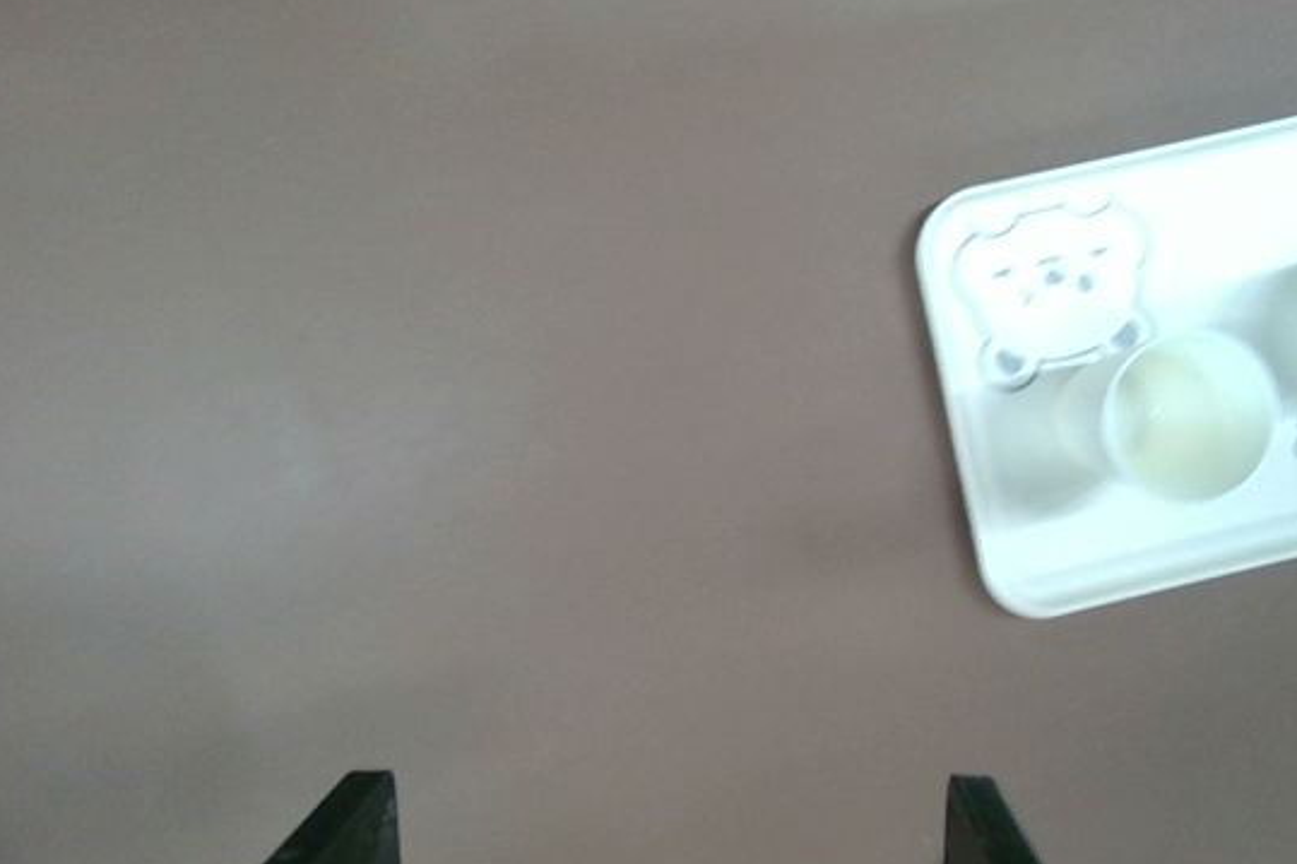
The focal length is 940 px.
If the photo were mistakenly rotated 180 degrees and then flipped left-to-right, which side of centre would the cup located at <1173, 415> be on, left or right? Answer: right
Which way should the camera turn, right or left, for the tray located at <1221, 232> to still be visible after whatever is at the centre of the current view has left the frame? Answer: right
